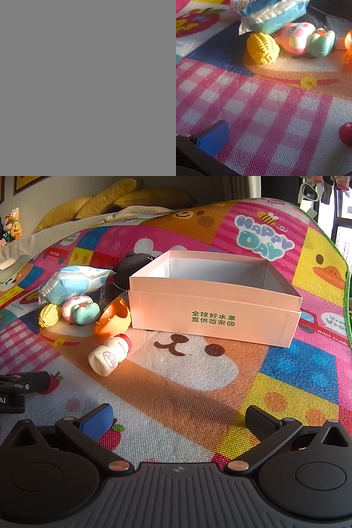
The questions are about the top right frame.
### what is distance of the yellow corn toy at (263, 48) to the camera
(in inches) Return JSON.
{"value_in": 7.8}

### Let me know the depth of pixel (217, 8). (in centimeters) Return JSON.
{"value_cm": 38.0}

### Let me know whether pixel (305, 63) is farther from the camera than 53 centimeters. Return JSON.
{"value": false}

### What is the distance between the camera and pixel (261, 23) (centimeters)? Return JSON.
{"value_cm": 20.0}

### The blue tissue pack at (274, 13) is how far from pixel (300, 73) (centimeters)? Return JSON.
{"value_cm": 6.8}

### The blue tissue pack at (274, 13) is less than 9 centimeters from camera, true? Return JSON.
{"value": false}

